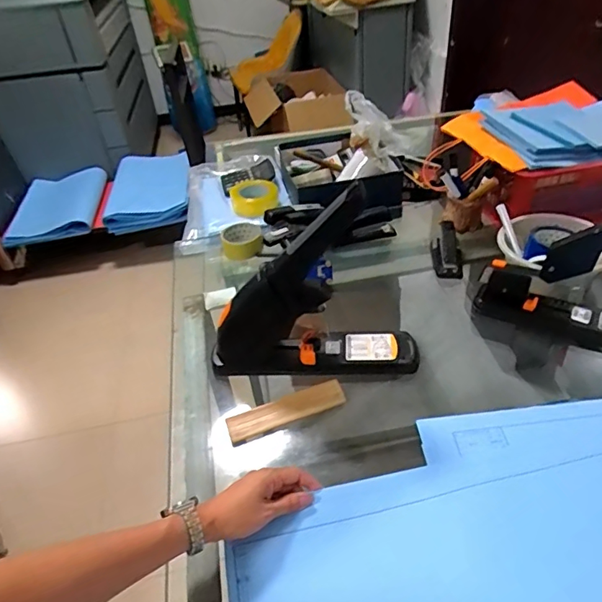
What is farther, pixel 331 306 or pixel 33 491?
pixel 33 491

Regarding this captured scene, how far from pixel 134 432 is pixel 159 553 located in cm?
152.5

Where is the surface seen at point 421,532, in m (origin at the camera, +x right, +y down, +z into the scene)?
(0.138, 0.267, 0.550)

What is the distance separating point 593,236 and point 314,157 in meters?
0.79

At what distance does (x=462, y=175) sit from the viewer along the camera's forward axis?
1038 mm

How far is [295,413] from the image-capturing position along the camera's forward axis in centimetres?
70.9

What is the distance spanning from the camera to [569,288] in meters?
0.78

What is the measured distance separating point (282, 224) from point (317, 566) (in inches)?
28.37

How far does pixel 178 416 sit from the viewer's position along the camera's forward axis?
0.75 meters

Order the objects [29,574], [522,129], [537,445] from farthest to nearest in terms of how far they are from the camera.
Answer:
[522,129] → [537,445] → [29,574]

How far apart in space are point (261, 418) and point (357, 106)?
2.937 feet

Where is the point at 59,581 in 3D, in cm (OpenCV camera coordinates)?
(-20.1, 23.4, 40.6)

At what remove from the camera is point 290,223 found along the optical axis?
1.09 meters

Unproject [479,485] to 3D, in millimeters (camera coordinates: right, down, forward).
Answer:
(220, 228, 590)

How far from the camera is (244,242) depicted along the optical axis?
108.9 cm

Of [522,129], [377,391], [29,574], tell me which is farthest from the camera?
[377,391]

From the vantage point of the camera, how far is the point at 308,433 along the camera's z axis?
1.67 meters

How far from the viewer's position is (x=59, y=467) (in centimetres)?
187.6

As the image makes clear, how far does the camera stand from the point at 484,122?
3.496 ft

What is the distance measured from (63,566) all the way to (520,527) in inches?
18.55

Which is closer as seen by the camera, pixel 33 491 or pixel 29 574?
pixel 29 574

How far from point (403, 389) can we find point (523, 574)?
1.23m
